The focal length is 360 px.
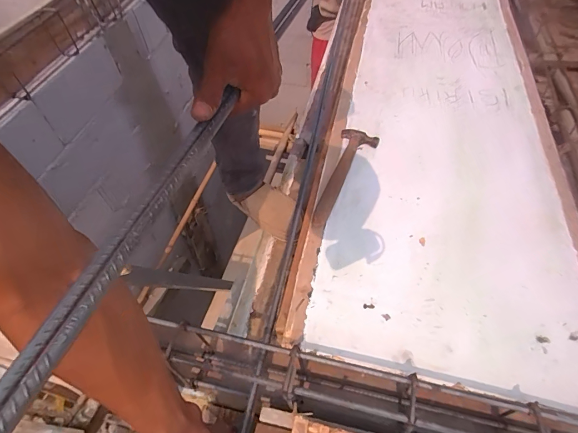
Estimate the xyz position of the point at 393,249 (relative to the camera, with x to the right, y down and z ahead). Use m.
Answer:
(0.204, 0.064, 0.680)

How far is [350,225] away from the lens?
71.8cm

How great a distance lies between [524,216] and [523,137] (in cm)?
26.0

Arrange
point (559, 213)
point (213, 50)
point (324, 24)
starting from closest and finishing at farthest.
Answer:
point (213, 50)
point (559, 213)
point (324, 24)

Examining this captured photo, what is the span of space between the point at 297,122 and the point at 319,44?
81.4 centimetres

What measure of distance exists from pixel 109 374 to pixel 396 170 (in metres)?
0.66

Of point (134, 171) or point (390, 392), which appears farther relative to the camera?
point (134, 171)

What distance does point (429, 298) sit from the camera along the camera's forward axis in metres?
0.62

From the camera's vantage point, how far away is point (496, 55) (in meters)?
1.06

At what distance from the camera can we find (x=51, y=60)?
122.7 centimetres

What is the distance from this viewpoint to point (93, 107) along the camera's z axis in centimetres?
139.9

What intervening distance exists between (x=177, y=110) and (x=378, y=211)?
1545mm

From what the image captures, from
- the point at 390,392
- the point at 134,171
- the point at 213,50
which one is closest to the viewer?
the point at 213,50

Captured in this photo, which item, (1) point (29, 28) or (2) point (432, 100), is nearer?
(2) point (432, 100)

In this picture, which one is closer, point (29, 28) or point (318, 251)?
point (318, 251)

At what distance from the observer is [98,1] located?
1346 millimetres

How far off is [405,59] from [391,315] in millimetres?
823

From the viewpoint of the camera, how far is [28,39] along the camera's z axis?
118.0cm

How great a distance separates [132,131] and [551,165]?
1553 mm

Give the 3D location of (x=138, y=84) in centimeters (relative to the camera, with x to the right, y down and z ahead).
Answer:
(-65.2, -57.7, 159.3)

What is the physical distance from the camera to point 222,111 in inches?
13.64

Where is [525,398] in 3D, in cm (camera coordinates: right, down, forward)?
(35.0, 27.0, 50.8)

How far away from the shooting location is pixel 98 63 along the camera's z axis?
138.2 cm
